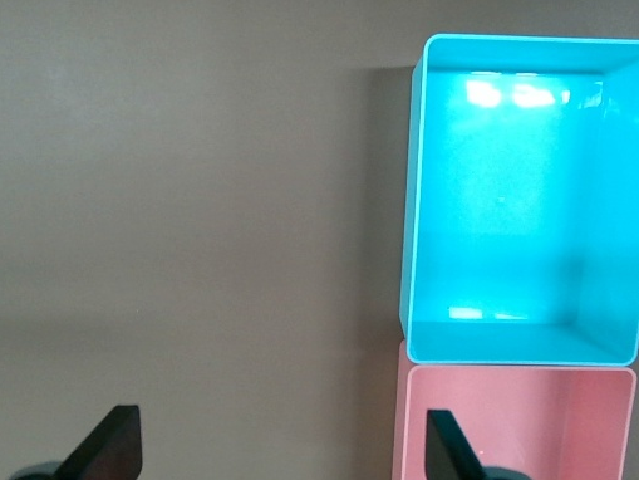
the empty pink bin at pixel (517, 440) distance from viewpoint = 24 in
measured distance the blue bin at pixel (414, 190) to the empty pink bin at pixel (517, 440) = 14 in
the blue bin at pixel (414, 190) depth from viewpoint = 19 in
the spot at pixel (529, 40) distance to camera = 17 in
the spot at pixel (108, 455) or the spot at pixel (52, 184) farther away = The spot at pixel (52, 184)
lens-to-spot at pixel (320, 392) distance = 24 in
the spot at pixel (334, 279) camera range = 23 in
